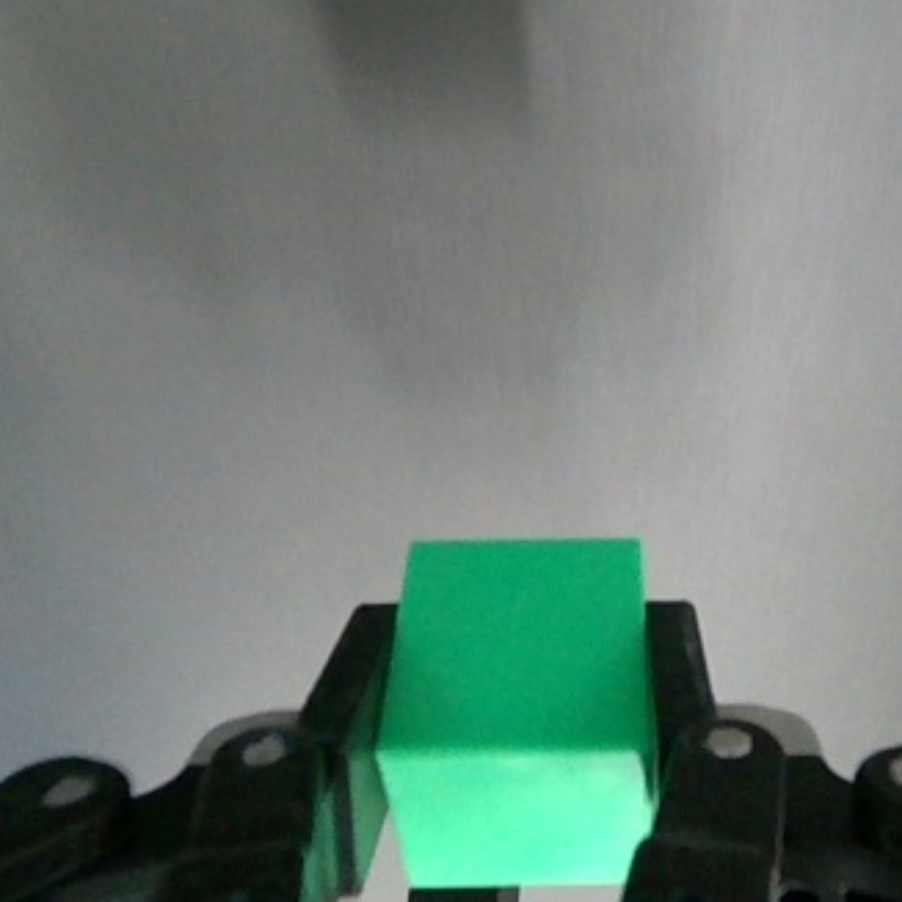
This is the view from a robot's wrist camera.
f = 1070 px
**Question:** Compute the depth of the green cube in camera coordinates. Answer in a sentence.
**Answer:** From the look of it, the green cube is 127 mm from the camera.

**Question:** Before the grasp: does the green cube fit within a 20 mm grip aperture?
**Answer:** no

